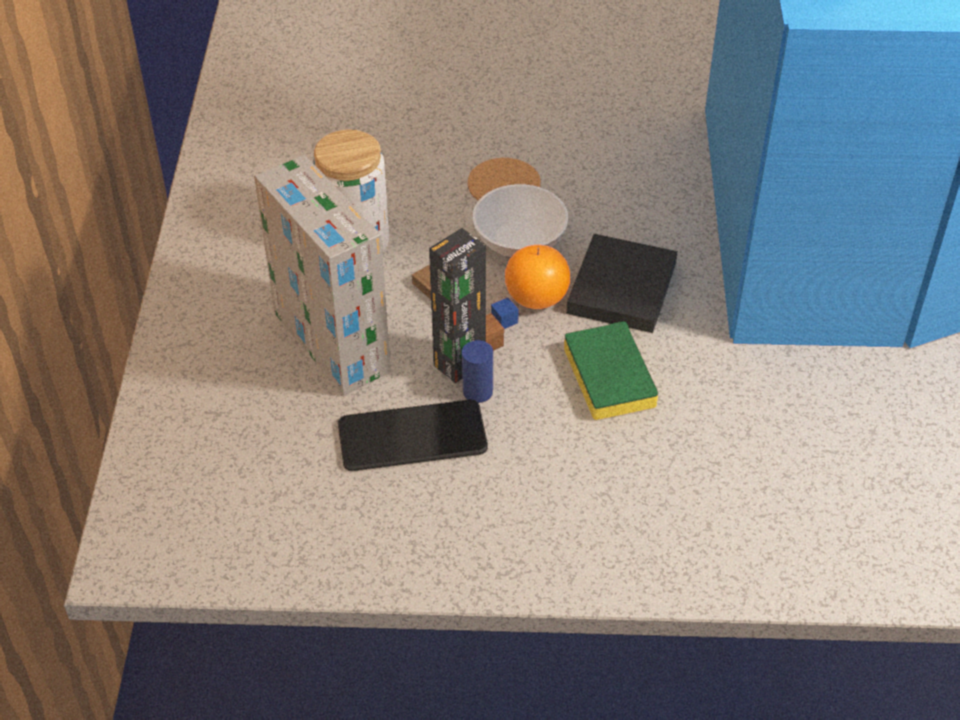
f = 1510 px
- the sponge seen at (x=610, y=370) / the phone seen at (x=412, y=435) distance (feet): 0.8
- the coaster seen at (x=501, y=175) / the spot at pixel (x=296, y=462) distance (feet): 1.7
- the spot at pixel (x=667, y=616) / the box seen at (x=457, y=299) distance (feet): 1.3
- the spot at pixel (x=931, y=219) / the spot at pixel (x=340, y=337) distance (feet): 2.1
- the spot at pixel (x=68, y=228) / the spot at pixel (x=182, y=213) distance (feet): 0.6
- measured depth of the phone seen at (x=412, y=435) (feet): 5.3
